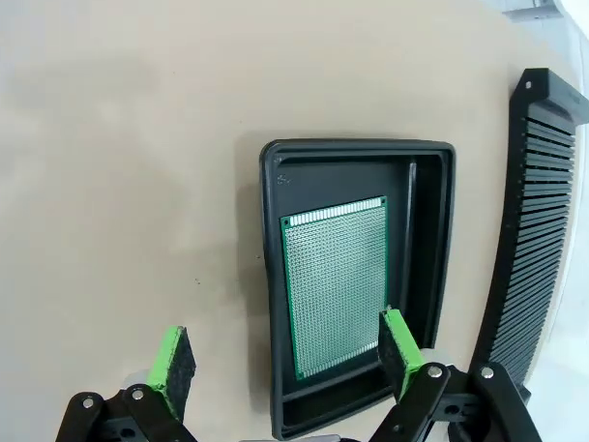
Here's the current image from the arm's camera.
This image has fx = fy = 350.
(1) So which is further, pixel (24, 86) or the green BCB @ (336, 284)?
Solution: The green BCB @ (336, 284)
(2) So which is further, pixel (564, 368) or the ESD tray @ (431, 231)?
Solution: Pixel (564, 368)
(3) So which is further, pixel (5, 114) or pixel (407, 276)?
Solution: Pixel (407, 276)
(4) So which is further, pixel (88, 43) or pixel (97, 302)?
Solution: Pixel (97, 302)
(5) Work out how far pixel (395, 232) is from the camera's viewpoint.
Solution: Around 23.4 cm
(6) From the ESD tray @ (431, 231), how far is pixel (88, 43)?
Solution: Around 23.1 cm
